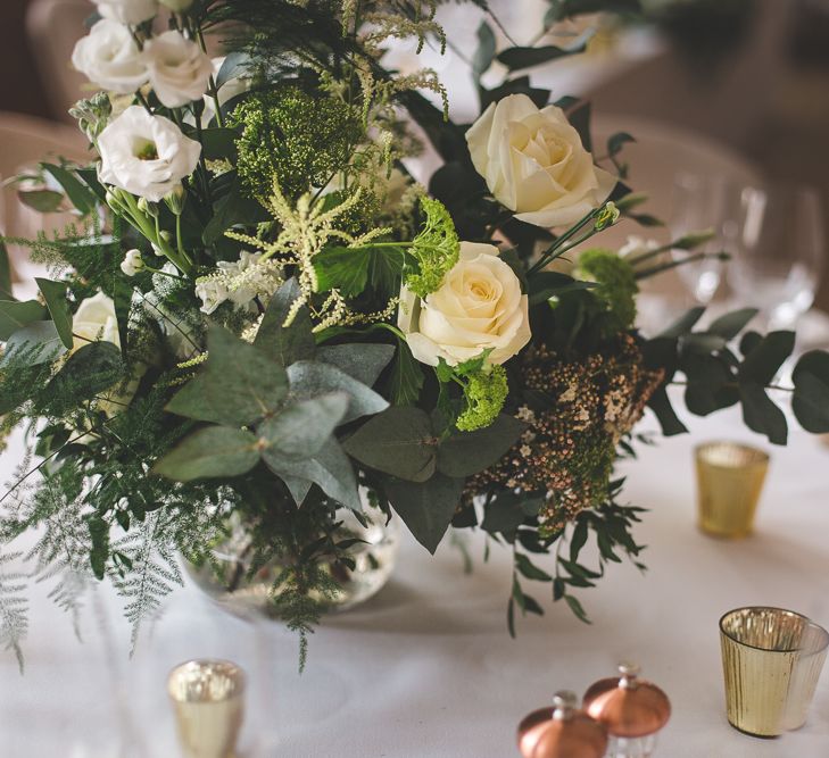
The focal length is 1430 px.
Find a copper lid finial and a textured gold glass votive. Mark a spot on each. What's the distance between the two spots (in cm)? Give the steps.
Copper lid finial: pixel (628, 704), depth ≈ 68.6 cm
Textured gold glass votive: pixel (729, 486), depth ≈ 99.1 cm
Difference in the image plane ≈ 14.2 cm
Depth difference = 99.1 - 68.6 = 30.5 cm
Straight-line distance = √(difference in the image plane² + depth difference²) = √(14.2² + 30.5²) = 33.6 cm
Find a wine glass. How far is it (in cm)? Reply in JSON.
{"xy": [778, 252], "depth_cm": 139.5}
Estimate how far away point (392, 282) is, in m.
0.74
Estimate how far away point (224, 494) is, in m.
0.75
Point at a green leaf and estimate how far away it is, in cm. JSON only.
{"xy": [232, 384], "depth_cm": 65.5}
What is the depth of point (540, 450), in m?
0.78
